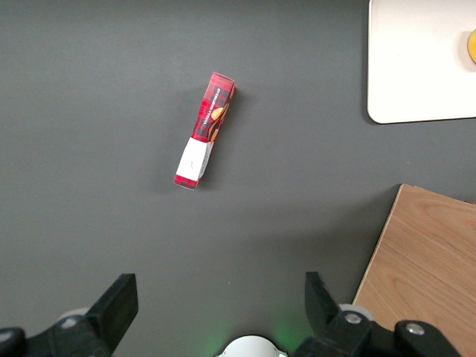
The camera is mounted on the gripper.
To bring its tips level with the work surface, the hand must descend 0.474 meters.
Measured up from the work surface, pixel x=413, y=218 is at 0.082 meters.
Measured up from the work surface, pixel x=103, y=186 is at 0.000 meters.
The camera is 0.625 meters above the work surface.
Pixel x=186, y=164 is 0.100 meters above the work surface.
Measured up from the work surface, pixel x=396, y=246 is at 0.071 meters.
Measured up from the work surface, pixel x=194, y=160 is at 0.101 meters.
